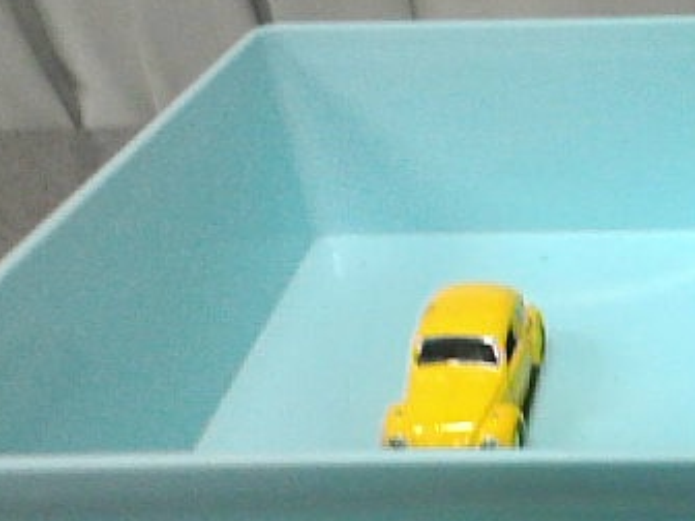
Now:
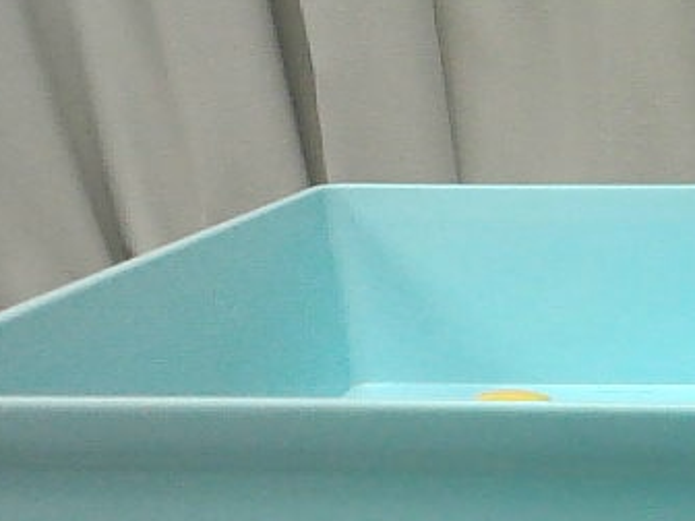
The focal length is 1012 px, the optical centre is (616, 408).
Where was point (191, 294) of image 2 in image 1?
[135, 214]
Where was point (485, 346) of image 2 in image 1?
[442, 195]
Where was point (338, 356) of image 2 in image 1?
[292, 215]
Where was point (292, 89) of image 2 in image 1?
out of view
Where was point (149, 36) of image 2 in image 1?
out of view
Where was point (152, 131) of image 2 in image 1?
out of view
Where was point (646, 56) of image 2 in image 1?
out of view
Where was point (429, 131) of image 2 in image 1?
out of view
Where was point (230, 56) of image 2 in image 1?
out of view
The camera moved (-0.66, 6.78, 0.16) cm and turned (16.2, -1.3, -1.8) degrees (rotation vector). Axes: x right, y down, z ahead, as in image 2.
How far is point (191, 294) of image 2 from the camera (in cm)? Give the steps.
In image 1: (135, 214)
Lens distortion: small
Corrected for the turn = (135, 214) rotated by (-16.2, 1.3, 1.8) degrees = (172, 489)
Parallax in y = 489 - 294 = 195 px
Pixels from centre = 489 - 408 = 81 px
Depth = (focal length × move down - pixels from centre × move ahead) / parallax = (1012 × 6.78 - 81 × 0.16) / 195 = (6861.36 - 12.96) / 195 = 6848.4 / 195 = 35.1 cm
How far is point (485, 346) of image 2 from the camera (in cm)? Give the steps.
In image 1: (442, 195)
Lens distortion: small
Corrected for the turn = (442, 195) rotated by (-16.2, 1.3, 1.8) degrees = (471, 480)
Parallax in y = 480 - 346 = 134 px
Pixels from centre = 480 - 408 = 72 px
Depth = (focal length × move down - pixels from centre × move ahead) / parallax = (1012 × 6.78 - 72 × 0.16) / 134 = (6861.36 - 11.52) / 134 = 6849.84 / 134 = 51.1 cm
